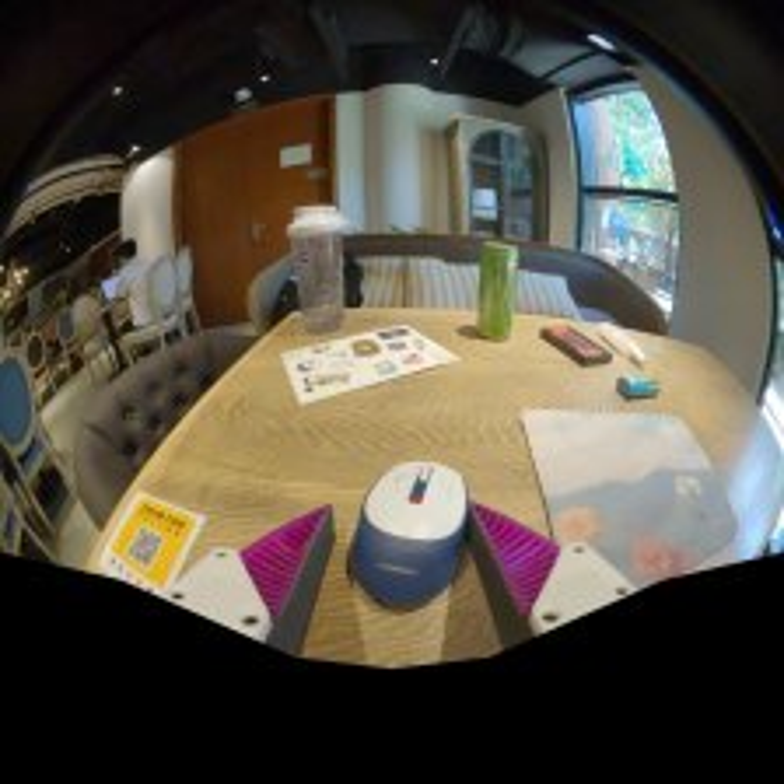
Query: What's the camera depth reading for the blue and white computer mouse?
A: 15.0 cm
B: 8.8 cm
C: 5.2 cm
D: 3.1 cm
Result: A
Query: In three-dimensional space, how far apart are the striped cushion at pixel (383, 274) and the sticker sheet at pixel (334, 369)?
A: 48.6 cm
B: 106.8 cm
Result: B
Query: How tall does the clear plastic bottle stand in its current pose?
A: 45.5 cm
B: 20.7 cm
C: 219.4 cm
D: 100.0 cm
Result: B
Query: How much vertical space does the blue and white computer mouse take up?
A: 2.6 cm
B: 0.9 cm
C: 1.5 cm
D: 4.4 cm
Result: D
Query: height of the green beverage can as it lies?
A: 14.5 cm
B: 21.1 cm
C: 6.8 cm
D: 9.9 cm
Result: A
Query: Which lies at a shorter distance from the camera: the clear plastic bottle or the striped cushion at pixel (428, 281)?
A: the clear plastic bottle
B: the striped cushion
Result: A
